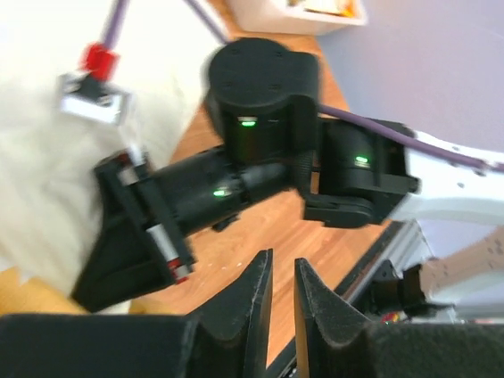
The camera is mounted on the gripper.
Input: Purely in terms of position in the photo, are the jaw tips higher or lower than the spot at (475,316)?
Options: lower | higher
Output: higher
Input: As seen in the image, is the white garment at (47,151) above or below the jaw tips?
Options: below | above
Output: above
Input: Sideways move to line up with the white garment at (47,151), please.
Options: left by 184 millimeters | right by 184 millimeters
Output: left by 184 millimeters
